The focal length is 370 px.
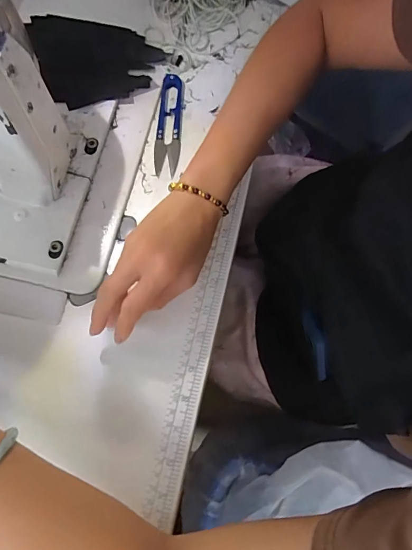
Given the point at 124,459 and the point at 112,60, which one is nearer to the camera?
the point at 124,459

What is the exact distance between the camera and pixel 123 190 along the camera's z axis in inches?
14.96

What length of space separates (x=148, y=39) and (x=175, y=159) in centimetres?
15.1

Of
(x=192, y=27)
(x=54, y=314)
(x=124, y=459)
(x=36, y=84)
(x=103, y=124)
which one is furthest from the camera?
(x=192, y=27)

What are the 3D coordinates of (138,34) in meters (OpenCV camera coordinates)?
(-0.076, -0.271, 0.422)

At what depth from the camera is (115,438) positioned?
1.045 ft

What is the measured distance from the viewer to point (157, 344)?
34.0 centimetres

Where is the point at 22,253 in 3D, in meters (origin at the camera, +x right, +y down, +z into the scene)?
(-0.171, -0.020, 0.349)

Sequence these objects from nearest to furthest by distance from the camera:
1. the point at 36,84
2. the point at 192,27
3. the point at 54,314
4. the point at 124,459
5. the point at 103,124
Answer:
the point at 36,84 → the point at 124,459 → the point at 54,314 → the point at 103,124 → the point at 192,27

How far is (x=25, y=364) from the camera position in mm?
346

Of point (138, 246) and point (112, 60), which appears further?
point (112, 60)

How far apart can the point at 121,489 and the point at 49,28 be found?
457 millimetres

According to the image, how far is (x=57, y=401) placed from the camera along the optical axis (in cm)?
33.6

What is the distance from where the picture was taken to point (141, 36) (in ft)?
1.39

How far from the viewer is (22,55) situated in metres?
0.25

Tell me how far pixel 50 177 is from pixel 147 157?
101 mm

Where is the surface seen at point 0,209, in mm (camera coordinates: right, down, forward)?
(-195, -62, 356)

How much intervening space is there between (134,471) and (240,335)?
246 millimetres

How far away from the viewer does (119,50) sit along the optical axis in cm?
41.0

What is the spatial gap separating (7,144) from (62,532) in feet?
0.88

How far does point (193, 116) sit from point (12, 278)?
0.25 meters

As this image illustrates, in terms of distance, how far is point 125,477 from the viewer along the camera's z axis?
307 mm

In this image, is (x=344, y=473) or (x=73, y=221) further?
(x=344, y=473)
